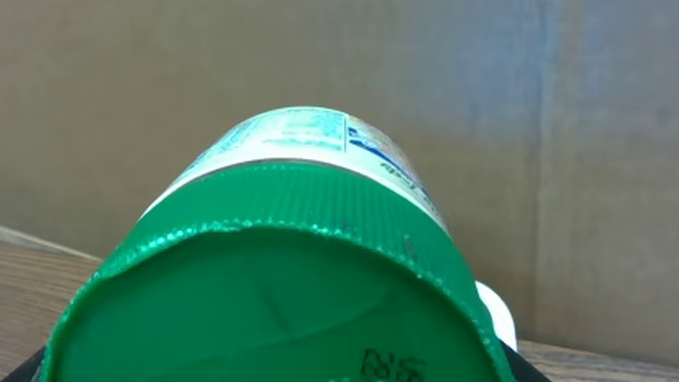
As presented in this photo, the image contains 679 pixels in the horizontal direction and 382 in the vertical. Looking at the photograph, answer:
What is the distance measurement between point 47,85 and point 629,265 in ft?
1.29

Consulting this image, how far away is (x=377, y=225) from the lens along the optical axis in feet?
0.22

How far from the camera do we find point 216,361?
6.1cm

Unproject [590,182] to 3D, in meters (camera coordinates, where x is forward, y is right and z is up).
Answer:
(0.251, 0.114, 0.004)

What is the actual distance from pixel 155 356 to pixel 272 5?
231 mm

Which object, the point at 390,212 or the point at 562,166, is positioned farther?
the point at 562,166

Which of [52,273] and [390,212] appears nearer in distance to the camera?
[390,212]

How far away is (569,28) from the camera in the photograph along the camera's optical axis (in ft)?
0.71

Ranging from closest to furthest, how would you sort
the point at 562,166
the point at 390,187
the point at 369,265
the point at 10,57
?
the point at 369,265 → the point at 390,187 → the point at 562,166 → the point at 10,57

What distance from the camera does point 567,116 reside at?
23.7cm

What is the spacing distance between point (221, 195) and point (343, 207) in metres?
0.02

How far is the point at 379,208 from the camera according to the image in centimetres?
7.1

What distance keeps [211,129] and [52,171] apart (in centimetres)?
20.4

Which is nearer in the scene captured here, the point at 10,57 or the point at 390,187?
the point at 390,187

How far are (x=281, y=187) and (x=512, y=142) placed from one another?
20.6cm

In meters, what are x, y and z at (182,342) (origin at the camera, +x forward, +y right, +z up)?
(0.061, -0.018, -0.018)

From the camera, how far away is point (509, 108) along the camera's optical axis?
0.24 meters

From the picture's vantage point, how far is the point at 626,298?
0.28m

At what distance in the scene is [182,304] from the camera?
60 mm

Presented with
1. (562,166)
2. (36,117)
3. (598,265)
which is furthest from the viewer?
(36,117)

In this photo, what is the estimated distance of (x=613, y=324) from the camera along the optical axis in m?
0.29

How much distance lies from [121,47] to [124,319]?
305 millimetres

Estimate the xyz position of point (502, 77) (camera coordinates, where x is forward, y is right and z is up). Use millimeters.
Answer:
(237, 71, 50)
